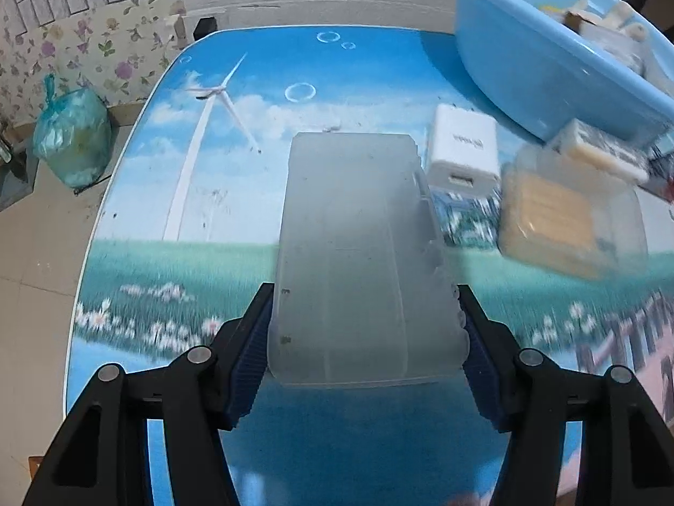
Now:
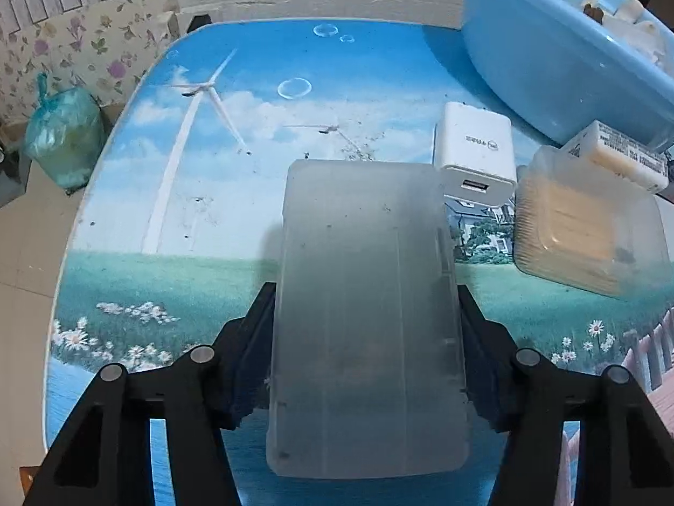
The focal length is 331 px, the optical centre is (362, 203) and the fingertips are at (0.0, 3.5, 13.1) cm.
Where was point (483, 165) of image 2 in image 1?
[469, 161]
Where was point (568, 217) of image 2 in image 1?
[550, 208]
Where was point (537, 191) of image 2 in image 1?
[520, 185]
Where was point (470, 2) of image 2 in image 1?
[460, 11]
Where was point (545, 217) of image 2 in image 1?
[527, 208]
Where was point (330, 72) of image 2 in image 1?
[333, 77]
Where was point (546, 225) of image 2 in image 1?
[528, 216]
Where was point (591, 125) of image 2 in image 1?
[571, 124]
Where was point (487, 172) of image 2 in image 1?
[473, 168]
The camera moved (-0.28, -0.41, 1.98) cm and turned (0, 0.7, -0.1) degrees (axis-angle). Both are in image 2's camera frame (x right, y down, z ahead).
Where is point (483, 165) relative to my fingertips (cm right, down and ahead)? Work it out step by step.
Match in image 1: (469, 161)
Lens distortion: too large to triangulate
Estimated depth ≈ 14.1 cm
Right of the camera ≈ 5.4 cm
Down from the camera ≈ -1.7 cm
Offset = (right, down, depth) - fingertips = (5.4, -1.7, 14.1) - (0.0, 3.5, 13.1) = (5.4, -5.2, 1.0) cm
Between the fingers? no
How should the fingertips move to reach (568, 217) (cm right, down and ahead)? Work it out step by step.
Match in image 1: (550, 208)
Lens distortion: too large to triangulate
Estimated depth ≈ 14.9 cm
Right of the camera ≈ 10.8 cm
Down from the camera ≈ 0.7 cm
Offset = (right, down, depth) - fingertips = (10.8, 0.7, 14.9) - (0.0, 3.5, 13.1) = (10.8, -2.8, 1.8) cm
Between the fingers? no
